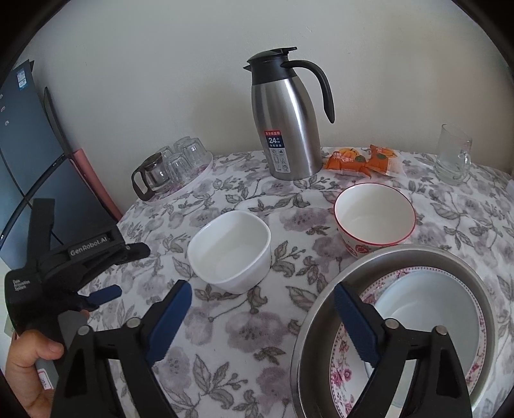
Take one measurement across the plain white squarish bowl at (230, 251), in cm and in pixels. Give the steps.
Actual size ≈ 11.4 cm
Edge pixels: (208, 223), (259, 282)
Size in the image = √((259 − 208)² + (282 − 223)²) = 78 px
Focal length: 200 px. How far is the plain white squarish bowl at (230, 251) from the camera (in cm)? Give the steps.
Distance from the camera = focal length × actual size ÷ size in the image = 200 × 11.4 ÷ 78 = 29.2 cm
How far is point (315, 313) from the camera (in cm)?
16.4
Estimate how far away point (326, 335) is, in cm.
15.2
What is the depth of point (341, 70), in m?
0.33
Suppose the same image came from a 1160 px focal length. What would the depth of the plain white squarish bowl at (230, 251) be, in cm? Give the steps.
Distance from the camera = focal length × actual size ÷ size in the image = 1160 × 11.4 ÷ 78 = 169.5 cm
